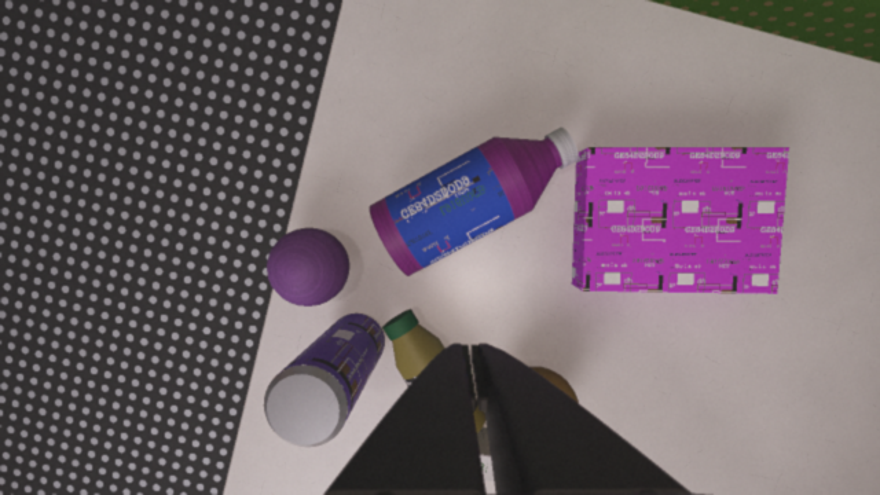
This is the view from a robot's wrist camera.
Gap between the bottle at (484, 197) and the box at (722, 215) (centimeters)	0.9cm
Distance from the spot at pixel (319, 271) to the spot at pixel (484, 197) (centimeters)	13.9cm
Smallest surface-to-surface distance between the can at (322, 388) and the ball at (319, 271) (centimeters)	2.1cm
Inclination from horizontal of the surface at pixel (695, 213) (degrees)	0°
